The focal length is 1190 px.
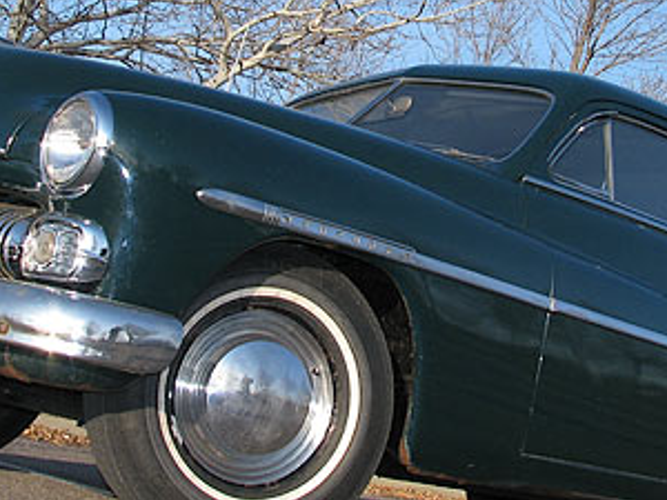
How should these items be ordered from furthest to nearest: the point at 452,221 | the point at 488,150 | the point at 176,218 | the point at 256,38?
the point at 256,38
the point at 488,150
the point at 452,221
the point at 176,218

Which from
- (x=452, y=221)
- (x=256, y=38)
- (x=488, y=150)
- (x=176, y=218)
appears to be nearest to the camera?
(x=176, y=218)

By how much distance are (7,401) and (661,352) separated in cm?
209

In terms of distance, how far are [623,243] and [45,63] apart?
2032 millimetres

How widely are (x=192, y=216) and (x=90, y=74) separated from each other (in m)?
0.92

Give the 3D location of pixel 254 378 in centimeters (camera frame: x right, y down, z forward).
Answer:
(-19, 32, 296)

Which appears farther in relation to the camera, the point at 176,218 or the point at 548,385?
the point at 548,385

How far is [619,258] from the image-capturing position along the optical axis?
4.05 meters

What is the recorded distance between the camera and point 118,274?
8.95 feet

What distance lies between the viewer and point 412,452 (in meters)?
3.24

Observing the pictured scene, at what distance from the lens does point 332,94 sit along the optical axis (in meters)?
4.89

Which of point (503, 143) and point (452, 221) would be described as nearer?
point (452, 221)

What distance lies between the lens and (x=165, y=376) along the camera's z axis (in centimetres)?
286

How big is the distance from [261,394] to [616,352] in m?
1.36

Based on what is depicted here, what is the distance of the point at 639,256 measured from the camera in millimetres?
4145

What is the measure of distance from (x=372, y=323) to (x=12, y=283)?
92 centimetres

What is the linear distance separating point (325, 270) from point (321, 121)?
0.73 metres

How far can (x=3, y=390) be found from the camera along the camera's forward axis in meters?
3.41

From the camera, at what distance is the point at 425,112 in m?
4.40

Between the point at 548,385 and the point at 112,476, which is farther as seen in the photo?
the point at 548,385

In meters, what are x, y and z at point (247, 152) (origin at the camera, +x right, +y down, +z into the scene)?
(-0.22, -0.25, 2.98)

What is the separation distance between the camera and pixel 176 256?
2.79 m

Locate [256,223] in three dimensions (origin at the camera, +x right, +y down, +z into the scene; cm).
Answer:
(-19, -7, 289)
